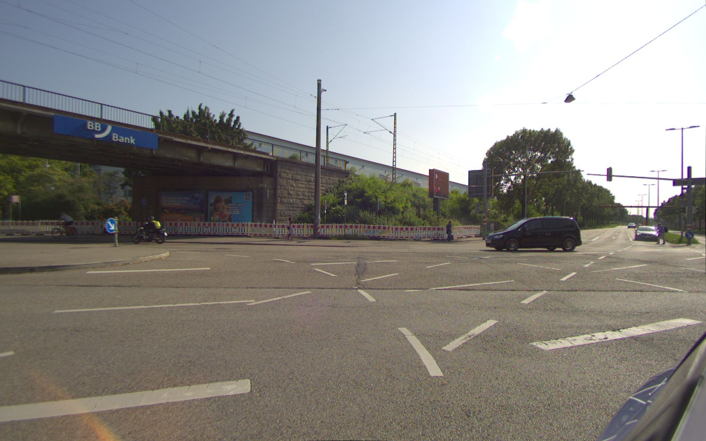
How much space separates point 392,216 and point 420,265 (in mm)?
20032

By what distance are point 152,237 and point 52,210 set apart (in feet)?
57.0

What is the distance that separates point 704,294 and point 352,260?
8.24 meters

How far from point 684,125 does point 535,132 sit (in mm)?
13608

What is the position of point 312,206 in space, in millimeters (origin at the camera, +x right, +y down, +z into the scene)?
(-3192, -815, 32751)

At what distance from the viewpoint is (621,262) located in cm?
1121

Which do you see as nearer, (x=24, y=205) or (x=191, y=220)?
(x=191, y=220)

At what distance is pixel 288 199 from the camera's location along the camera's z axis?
3092cm

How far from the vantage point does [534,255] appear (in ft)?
45.0

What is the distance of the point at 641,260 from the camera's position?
38.6ft

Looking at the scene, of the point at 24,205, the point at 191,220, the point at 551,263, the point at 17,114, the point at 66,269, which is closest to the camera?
the point at 66,269

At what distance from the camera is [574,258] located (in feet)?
40.6

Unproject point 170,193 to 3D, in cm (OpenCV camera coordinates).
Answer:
(-1437, -178, 2942)

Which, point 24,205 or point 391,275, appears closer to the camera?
point 391,275

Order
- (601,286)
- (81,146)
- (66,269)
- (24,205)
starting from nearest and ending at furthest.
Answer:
(601,286), (66,269), (81,146), (24,205)

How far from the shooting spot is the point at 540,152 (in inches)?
1909

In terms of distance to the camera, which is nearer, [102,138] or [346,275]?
[346,275]

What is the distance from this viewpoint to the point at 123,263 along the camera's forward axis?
10.9 m

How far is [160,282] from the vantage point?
26.4 feet

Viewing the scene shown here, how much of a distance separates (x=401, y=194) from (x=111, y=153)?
21.8 meters

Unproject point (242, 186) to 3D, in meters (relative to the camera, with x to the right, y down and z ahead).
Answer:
(-8.49, -2.35, 29.33)

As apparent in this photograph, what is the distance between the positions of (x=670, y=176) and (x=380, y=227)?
24799 millimetres

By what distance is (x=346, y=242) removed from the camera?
964 inches
